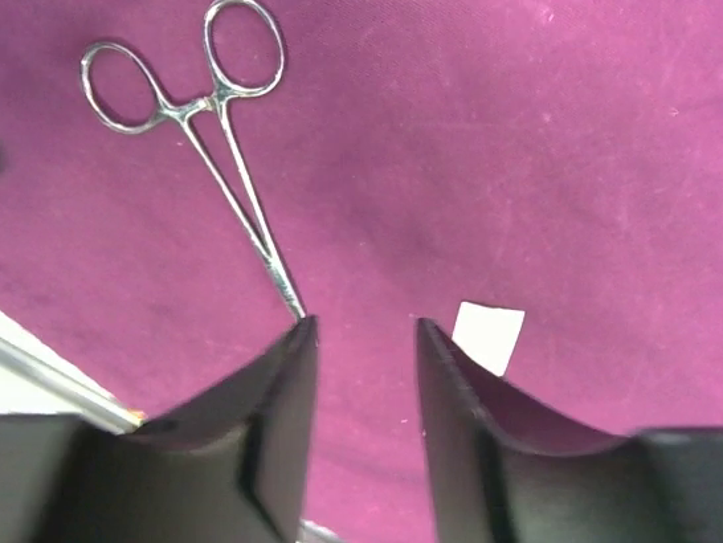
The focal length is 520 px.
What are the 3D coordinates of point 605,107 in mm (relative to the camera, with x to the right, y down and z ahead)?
(72, -48, 150)

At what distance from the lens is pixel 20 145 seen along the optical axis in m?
0.18

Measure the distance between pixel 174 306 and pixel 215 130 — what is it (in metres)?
0.08

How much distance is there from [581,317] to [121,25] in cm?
18.0

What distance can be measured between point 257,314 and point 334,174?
0.220 ft

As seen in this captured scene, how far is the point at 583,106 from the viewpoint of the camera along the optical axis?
0.15m

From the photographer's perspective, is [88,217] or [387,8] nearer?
[387,8]

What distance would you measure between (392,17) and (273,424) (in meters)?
0.11

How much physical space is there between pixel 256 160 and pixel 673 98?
0.13 metres

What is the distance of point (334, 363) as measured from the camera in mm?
214

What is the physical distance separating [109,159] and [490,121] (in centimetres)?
12.6

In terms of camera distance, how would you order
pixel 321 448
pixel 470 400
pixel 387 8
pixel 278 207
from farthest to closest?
pixel 321 448, pixel 278 207, pixel 387 8, pixel 470 400

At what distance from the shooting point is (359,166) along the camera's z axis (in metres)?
0.17

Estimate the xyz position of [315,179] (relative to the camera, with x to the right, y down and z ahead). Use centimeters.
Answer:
(-1.5, -3.0, 17.2)

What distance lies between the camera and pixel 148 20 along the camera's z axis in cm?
15.1

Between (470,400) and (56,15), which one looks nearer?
(470,400)

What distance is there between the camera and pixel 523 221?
17.2 centimetres

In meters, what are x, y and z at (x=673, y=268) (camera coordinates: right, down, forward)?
(0.107, -0.001, 0.175)

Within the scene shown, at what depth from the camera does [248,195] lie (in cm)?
17.6

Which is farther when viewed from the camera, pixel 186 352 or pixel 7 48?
pixel 186 352

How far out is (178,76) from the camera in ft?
0.52

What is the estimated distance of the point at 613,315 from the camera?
18.8 cm

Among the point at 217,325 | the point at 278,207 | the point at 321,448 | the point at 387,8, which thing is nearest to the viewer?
the point at 387,8
